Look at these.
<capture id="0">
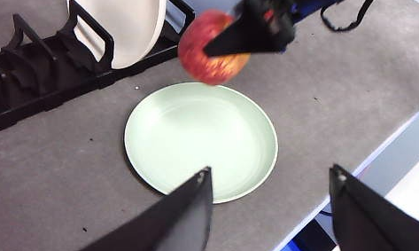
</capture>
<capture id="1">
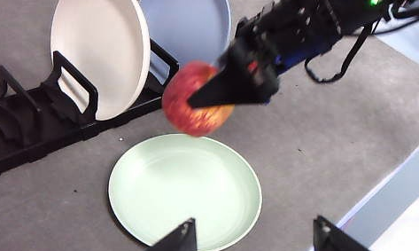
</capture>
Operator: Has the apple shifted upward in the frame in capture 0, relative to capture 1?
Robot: Yes
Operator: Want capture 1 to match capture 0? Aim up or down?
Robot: Down
